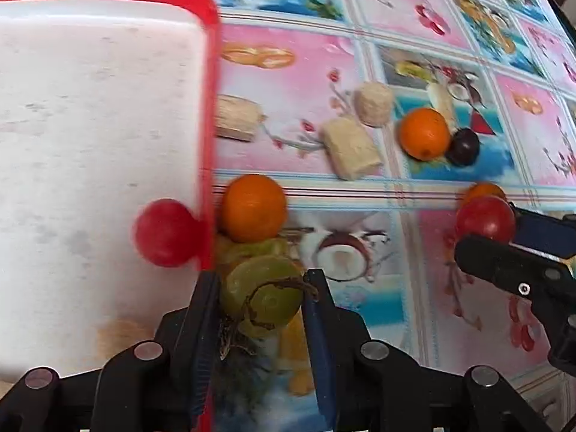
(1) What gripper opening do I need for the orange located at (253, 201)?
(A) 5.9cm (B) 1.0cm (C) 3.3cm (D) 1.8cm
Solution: C
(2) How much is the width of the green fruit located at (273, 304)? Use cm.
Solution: 2.5cm
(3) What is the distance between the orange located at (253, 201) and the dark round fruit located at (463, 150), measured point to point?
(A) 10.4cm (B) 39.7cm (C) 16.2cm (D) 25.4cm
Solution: C
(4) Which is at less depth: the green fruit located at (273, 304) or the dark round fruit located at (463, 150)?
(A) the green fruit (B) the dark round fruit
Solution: A
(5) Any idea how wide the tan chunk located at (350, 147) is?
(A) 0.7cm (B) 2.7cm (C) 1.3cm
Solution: B
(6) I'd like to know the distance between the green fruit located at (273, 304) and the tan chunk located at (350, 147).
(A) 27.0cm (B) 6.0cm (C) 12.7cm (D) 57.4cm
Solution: C
